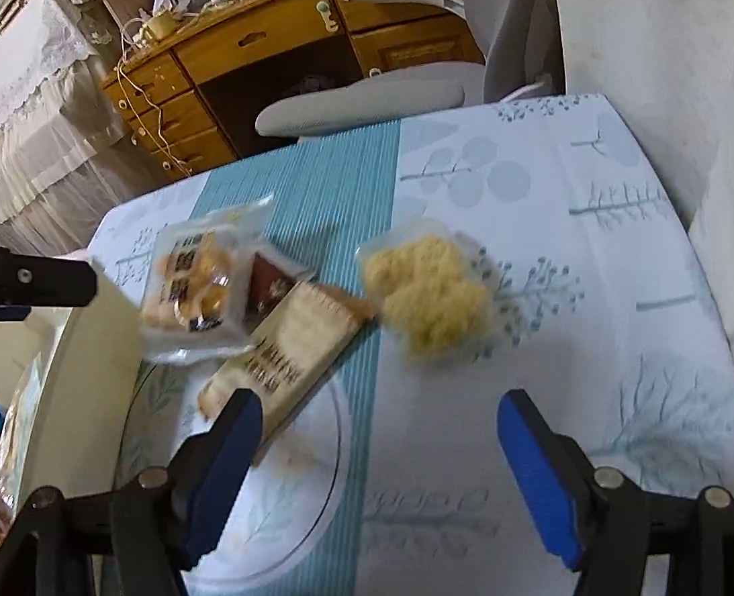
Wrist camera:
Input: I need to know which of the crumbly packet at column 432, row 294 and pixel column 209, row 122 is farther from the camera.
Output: pixel column 209, row 122
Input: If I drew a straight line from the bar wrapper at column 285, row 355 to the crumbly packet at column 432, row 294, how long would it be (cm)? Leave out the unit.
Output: 10.0
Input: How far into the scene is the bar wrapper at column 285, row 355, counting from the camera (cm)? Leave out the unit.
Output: 25.4
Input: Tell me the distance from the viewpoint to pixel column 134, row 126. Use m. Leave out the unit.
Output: 1.137
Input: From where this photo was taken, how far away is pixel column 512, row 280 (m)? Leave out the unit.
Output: 0.246
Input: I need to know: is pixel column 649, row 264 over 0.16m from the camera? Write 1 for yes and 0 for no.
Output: 1
